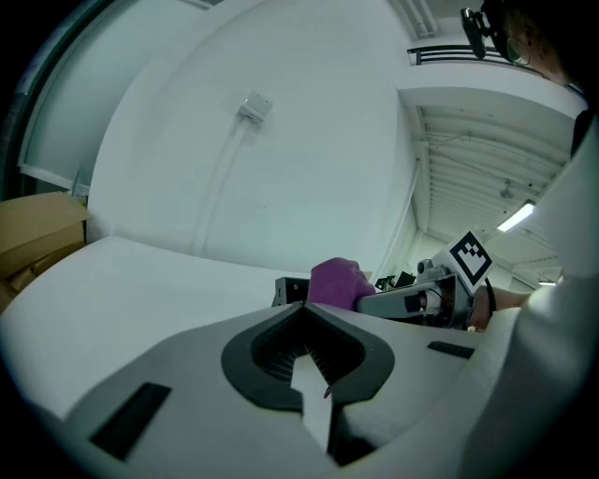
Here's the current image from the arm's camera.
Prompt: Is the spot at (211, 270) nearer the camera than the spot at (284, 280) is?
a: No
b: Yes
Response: a

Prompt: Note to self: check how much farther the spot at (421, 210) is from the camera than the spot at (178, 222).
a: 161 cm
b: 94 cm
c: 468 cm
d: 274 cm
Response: d

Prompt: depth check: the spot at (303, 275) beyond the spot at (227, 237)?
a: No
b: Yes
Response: b

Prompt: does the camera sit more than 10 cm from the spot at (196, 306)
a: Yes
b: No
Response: a

